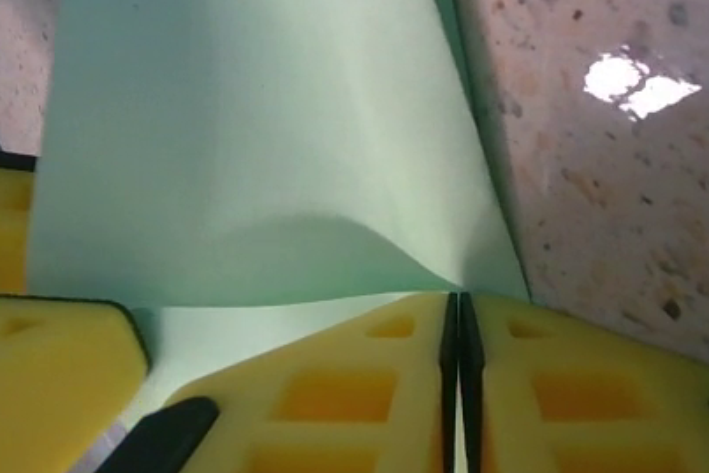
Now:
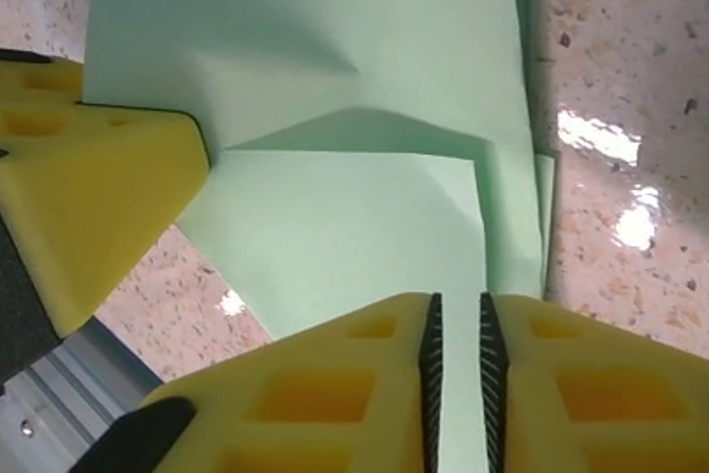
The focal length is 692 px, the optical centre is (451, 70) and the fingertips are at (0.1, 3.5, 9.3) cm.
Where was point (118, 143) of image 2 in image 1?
[10, 357]
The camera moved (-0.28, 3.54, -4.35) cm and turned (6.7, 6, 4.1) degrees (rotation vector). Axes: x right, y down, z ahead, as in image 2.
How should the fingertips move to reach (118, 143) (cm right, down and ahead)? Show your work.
In image 1: (10, 357)
Lens distortion: small
With the camera's turn undone = (10, 357) rotated by (-6.7, -6, -4.1) degrees = (-105, 524)
Shift in y = 524 - 143 = 381 px
Pixels from centre = 524 - 70 = 454 px
Depth = (focal length * move down - pixels from centre * move ahead) / shift = (692 * 3.54 - 454 * (-4.35)) / 381 = (2449.68 - (-1974.9)) / 381 = 4424.58 / 381 = 11.6 cm
Right of the camera = (x - centre x) * depth / focal length = (118 - 451) * 11.6 / 692 = -5.6 cm
Down from the camera = (y - centre y) * depth / focal length = (143 - 70) * 11.6 / 692 = 1.2 cm
From the fingertips = (right, down, depth) - fingertips = (-5.6, 1.2, 11.6) - (0.1, 3.5, 9.3) = (-5.7, -2.3, 2.3) cm
Between the fingers? no
